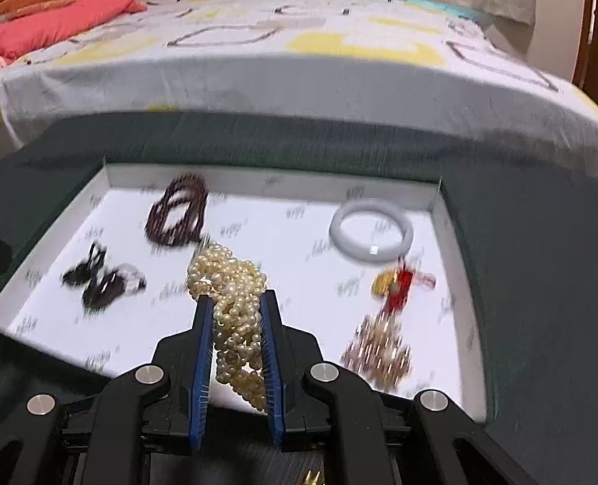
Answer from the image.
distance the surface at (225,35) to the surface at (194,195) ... 51.8 centimeters
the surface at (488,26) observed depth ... 141.4 centimeters
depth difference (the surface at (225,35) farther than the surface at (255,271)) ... 50.7 centimeters
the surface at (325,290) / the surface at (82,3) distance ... 159.9 centimeters
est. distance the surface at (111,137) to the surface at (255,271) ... 43.1 centimeters
